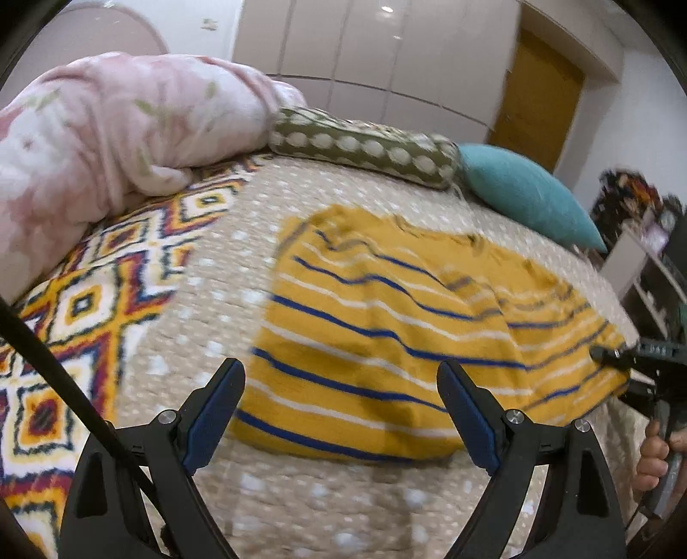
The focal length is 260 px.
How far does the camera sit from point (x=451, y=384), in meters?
0.093 metres

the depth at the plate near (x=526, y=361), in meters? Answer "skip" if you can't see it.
skip

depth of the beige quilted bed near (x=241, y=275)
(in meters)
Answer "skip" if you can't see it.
0.231 metres

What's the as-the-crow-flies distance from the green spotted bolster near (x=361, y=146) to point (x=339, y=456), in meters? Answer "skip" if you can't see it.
0.513 metres

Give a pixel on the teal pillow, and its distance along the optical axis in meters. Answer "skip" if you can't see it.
(x=524, y=194), 0.432 metres

